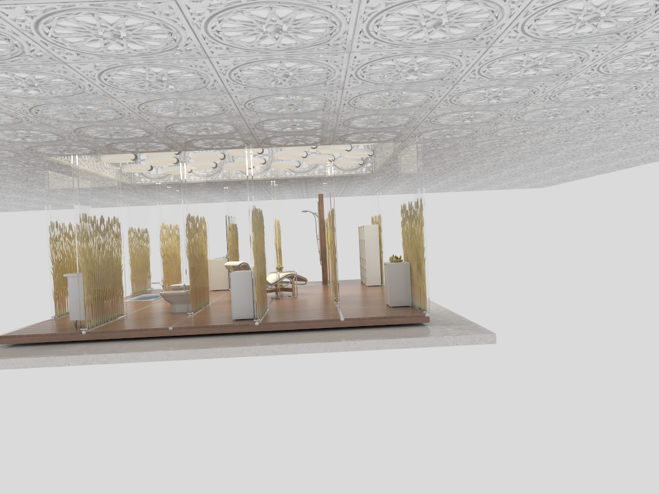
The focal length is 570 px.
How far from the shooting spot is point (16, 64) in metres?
4.91

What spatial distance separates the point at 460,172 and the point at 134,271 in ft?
29.2

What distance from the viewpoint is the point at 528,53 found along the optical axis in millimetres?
5276

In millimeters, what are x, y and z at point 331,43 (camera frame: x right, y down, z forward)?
(13, -1695, 4750)

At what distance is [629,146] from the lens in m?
11.8

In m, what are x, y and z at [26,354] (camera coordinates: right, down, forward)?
(-4.02, 1.42, 7.57)

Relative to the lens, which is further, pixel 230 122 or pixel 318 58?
pixel 230 122

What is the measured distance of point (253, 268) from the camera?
844cm

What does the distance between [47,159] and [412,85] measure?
6.96 metres

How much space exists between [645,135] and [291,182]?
8.74 meters

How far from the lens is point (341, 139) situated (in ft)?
30.8

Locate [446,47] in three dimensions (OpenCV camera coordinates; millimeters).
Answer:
(1030, -1746, 5003)

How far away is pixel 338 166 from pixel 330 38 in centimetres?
1010

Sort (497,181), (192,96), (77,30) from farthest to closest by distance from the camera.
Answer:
(497,181), (192,96), (77,30)

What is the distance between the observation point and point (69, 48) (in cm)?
458

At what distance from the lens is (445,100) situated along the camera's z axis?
6.98 metres

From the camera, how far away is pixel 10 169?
430 inches

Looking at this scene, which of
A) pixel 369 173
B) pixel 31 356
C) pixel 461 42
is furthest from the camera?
pixel 369 173

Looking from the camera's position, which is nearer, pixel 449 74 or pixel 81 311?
pixel 449 74

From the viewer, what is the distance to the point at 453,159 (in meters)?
12.6

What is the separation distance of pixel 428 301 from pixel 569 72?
12.3ft

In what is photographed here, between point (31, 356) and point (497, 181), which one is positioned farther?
point (497, 181)

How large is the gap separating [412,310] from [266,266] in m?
2.70
